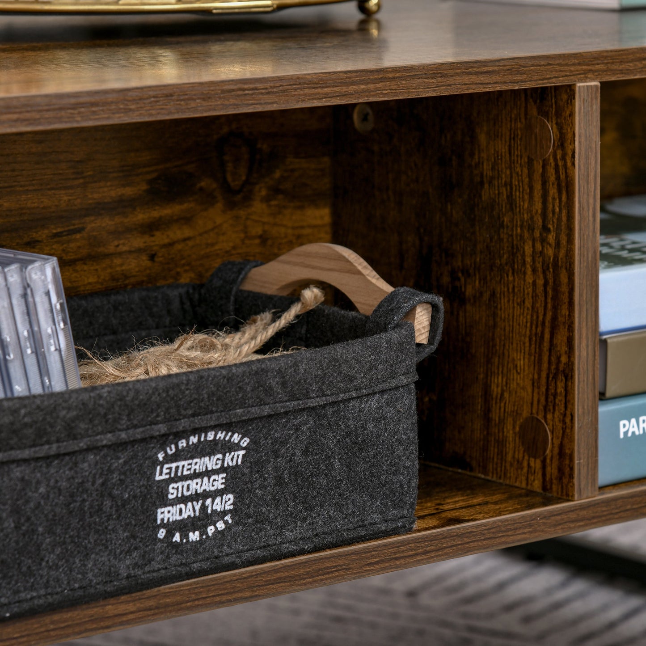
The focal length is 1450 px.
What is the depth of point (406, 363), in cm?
75.2
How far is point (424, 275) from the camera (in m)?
0.87
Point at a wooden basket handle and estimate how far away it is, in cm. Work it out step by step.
Pixel: (332, 274)
Edge pixels: (255, 267), (431, 308)
Apparent size = sqrt((431 - 255)**2 + (308 - 267)**2) = 181 px
Physical size ~ 10.1 cm
Depth = focal length * physical size / apparent size = 1450 * 10.1 / 181 = 80.9 cm
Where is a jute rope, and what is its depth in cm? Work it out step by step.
Pixel: (195, 348)
Edge pixels: (81, 381), (321, 301)
Apparent size = sqrt((321 - 81)**2 + (381 - 301)**2) = 253 px
Physical size ~ 14.0 cm
Depth = focal length * physical size / apparent size = 1450 * 14.0 / 253 = 80.2 cm
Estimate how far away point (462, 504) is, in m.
0.82
